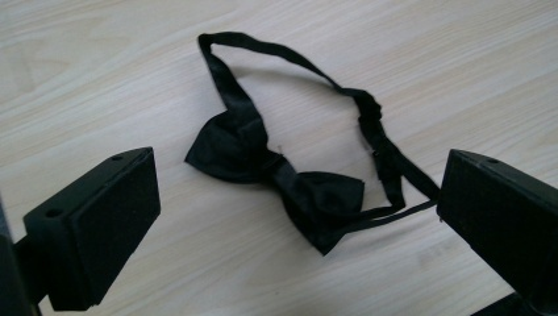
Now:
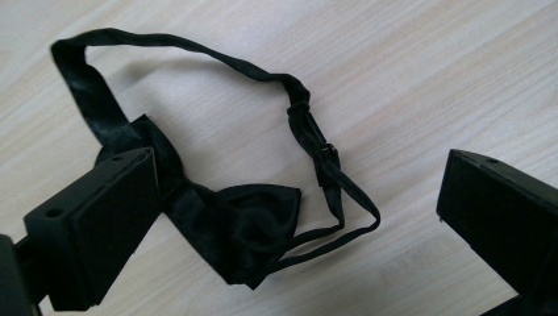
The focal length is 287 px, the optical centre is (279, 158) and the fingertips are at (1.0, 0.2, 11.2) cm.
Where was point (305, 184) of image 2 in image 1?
[366, 178]
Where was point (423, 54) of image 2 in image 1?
[456, 95]
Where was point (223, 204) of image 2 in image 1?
[305, 181]
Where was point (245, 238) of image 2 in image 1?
[326, 208]
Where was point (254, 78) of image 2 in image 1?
[338, 89]
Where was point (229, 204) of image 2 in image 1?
[311, 183]
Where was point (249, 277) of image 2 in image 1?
[326, 239]
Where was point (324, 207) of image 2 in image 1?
[382, 195]
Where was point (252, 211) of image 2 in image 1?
[326, 191]
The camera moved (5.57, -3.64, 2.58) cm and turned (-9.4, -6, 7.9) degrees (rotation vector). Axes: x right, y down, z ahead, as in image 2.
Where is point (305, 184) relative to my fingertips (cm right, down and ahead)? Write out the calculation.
Same point in image 1: (366, 178)
Lens distortion: small
Corrected for the turn = (366, 178) rotated by (9.4, 6, -7.9) degrees = (399, 116)
Shift in x = 399 - 305 = 94 px
Pixels from centre = 399 - 279 = 120 px
Depth = (focal length · move right - pixels from centre · move ahead) / shift = (287 · 5.57 - 120 · 2.58) / 94 = (1598.59 - 309.6) / 94 = 1288.99 / 94 = 13.7 cm
Right of the camera = (x - centre x) · depth / focal length = (305 - 279) · 13.7 / 287 = 1.2 cm
Down from the camera = (y - centre y) · depth / focal length = (184 - 158) · 13.7 / 287 = 1.2 cm
Offset = (right, down, depth) - fingertips = (1.2, 1.2, 13.7) - (1.0, 0.2, 11.2) = (0.2, 1.0, 2.5) cm
Would closing now pinch that exact spot? no
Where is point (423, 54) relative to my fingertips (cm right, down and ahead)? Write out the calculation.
Same point in image 1: (456, 95)
Lens distortion: small
Corrected for the turn = (456, 95) rotated by (9.4, 6, -7.9) degrees = (498, 6)
Shift in x = 498 - 423 = 75 px
Pixels from centre = 498 - 279 = 219 px
Depth = (focal length · move right - pixels from centre · move ahead) / shift = (287 · 5.57 - 219 · 2.58) / 75 = (1598.59 - 565.02) / 75 = 1033.57 / 75 = 13.8 cm
Right of the camera = (x - centre x) · depth / focal length = (423 - 279) · 13.8 / 287 = 6.9 cm
Down from the camera = (y - centre y) · depth / focal length = (54 - 158) · 13.8 / 287 = -5.0 cm
Offset = (right, down, depth) - fingertips = (6.9, -5.0, 13.8) - (1.0, 0.2, 11.2) = (5.9, -5.2, 2.6) cm
Would closing now pinch that exact spot? no
